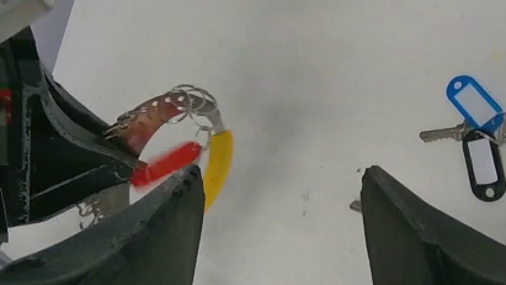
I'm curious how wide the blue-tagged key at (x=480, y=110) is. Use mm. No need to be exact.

21 millimeters

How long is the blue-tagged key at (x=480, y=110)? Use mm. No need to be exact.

48 millimeters

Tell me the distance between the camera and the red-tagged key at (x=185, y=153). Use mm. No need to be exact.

300 millimeters

